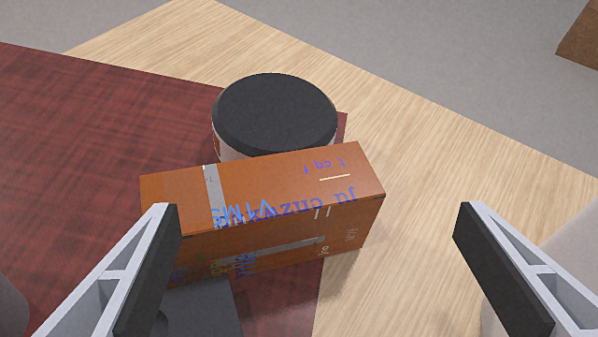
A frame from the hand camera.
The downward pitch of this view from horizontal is 50°.
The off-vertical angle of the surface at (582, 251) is 0°.
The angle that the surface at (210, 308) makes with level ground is 0°.
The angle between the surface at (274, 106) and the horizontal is 0°.
